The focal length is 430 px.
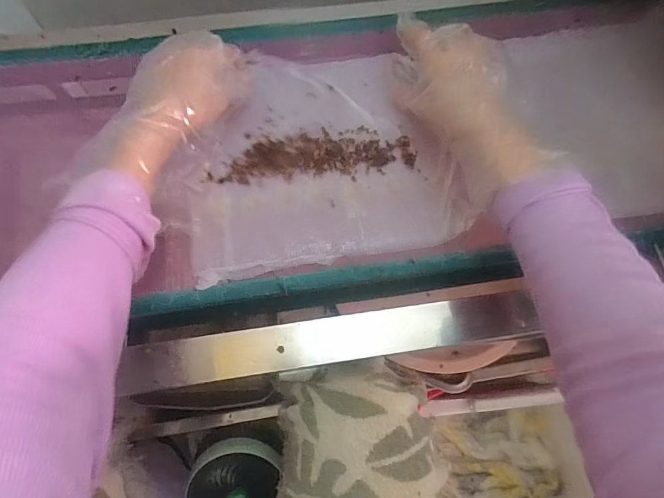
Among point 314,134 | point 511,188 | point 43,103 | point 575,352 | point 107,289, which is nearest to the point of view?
point 107,289

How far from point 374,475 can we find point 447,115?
0.997ft

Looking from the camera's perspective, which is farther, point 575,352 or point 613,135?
point 613,135

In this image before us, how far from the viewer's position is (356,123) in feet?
1.388

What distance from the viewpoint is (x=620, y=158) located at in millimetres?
423

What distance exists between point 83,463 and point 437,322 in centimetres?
44.4

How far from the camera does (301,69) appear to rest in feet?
1.408

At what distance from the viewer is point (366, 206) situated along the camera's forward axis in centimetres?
39.1

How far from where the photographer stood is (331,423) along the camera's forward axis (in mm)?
377

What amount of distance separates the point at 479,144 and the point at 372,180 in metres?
0.097

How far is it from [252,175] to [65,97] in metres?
0.334

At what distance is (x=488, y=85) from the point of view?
1.161ft

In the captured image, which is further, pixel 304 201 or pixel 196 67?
pixel 304 201

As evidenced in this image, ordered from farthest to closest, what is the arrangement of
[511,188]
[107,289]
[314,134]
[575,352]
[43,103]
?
[43,103]
[314,134]
[511,188]
[575,352]
[107,289]

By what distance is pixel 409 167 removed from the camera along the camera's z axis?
408mm

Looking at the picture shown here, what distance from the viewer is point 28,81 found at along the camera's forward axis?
483 mm

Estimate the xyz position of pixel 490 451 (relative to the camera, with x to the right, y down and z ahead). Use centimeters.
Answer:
(25.7, 33.1, 72.2)

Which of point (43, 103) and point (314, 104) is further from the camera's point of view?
point (43, 103)

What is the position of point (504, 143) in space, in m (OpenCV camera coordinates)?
(0.129, -0.079, 0.331)

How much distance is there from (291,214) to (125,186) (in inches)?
5.58

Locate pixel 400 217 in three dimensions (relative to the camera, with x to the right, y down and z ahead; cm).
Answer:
(6.0, -2.8, 39.0)

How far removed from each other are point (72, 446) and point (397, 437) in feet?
0.847

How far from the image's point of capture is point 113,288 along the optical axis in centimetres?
26.3
